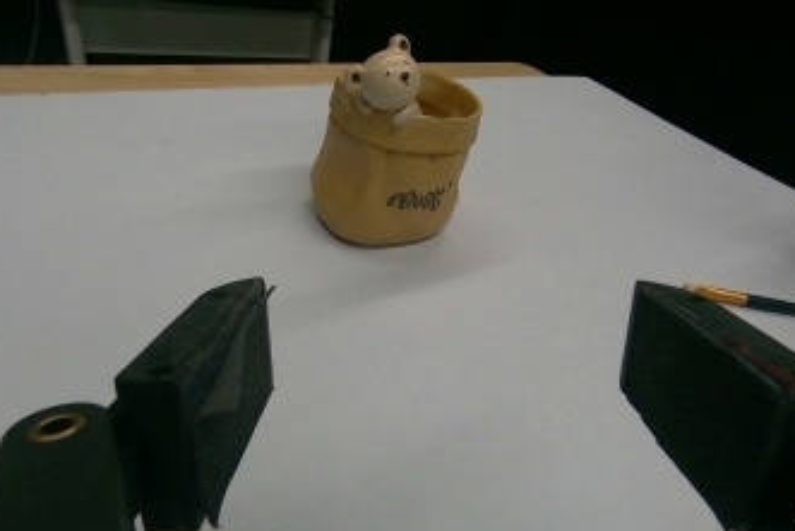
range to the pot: 25.8 cm
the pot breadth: 7.4 cm
